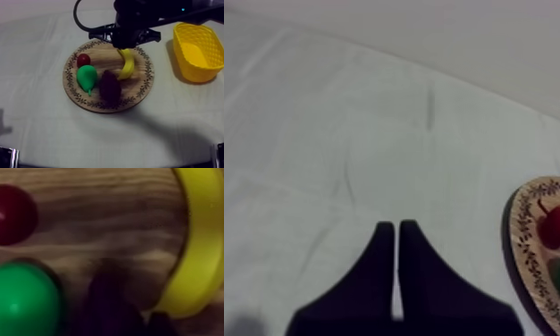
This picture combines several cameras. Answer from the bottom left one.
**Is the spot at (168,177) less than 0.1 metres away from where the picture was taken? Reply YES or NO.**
NO.

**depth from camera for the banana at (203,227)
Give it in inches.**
9.5 inches.

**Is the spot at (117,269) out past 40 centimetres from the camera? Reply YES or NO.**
NO.

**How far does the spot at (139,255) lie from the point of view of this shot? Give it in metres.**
0.281 metres.

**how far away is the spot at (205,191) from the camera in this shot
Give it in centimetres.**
24.1 centimetres.

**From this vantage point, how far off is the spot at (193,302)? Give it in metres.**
0.249 metres.

